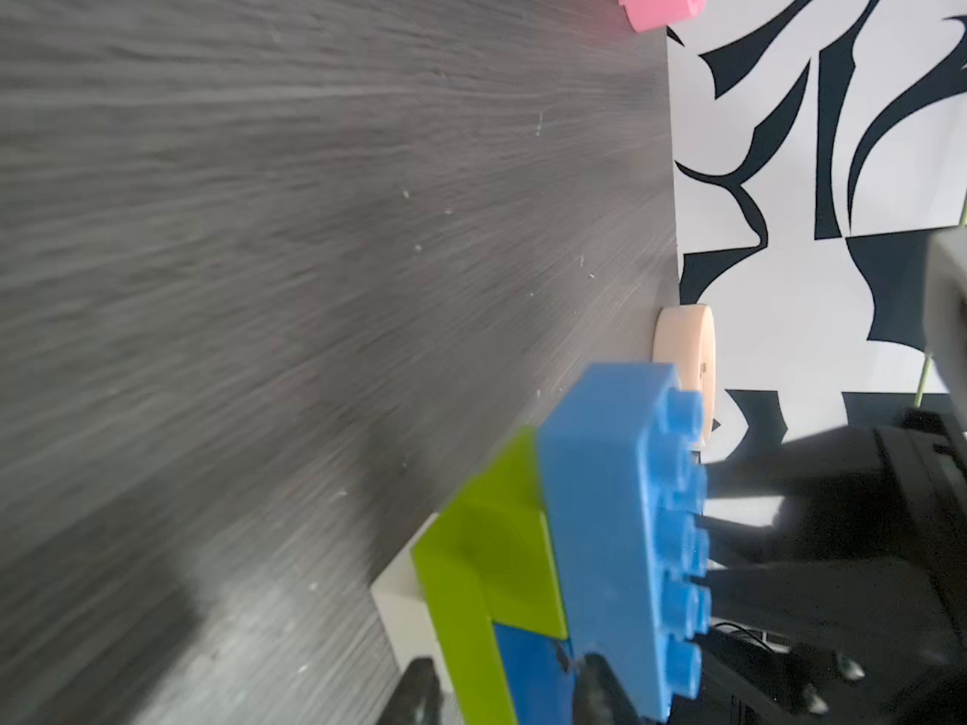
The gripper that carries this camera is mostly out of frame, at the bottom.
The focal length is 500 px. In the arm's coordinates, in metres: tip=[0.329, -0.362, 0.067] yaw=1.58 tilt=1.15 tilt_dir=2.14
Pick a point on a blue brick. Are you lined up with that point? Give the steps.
Blue brick: at (622, 475)
Going straight down, the gripper lands at: (320, 636)
Offset right in the picture ≈ 0.002 m
Offset up in the picture ≈ 0.039 m
Picture right, in the arm's axes = (cos(yaw), sin(yaw)) = (cos(1.58), sin(1.58)) = (-0.009, 1.000)
Picture up, in the arm's axes = (-sin(yaw), cos(yaw)) = (-1.000, -0.009)
Move = offset right * picture right + offset up * picture up = 0.002 * (-0.009, 1.000) + 0.039 * (-1.000, -0.009) = (-0.039, 0.002) m
Target = tip + move = (0.329, -0.362) + (-0.039, 0.002) = (0.290, -0.360) m
Distance to move = sqrt((-0.039)^2 + 0.002^2) = 0.039 m
Lined up (within 0.02 m)? 0.039 >= 0.02, so no
